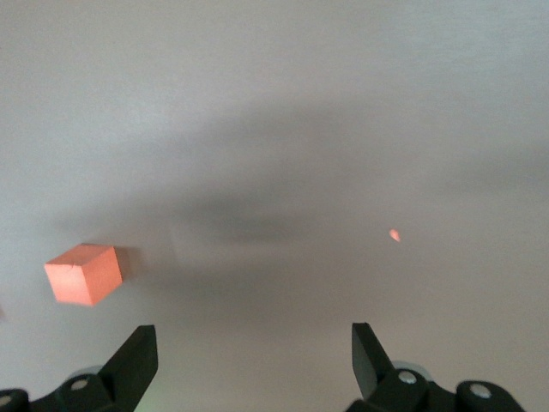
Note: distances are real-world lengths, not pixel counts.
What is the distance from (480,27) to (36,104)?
49.6 cm

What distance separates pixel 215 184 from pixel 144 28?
7.13 inches

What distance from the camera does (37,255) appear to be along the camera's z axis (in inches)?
20.48

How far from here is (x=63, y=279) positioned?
437mm

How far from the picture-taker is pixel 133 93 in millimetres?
377

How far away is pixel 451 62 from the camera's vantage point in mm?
285

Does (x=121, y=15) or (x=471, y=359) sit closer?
(x=121, y=15)

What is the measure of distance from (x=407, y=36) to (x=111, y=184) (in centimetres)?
37.9

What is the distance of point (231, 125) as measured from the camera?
0.360 metres

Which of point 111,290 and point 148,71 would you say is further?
point 111,290

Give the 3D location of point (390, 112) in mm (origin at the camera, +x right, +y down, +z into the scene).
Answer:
(108, -89, 312)

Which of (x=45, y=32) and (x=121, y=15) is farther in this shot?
(x=45, y=32)

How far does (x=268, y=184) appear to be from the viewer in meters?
0.373

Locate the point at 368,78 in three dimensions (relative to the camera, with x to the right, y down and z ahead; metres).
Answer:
(0.085, -0.120, 0.307)

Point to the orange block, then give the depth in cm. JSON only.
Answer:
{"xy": [84, 272], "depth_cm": 42.3}

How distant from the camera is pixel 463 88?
0.289 metres

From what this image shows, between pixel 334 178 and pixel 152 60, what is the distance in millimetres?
234

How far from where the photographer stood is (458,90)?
0.291m
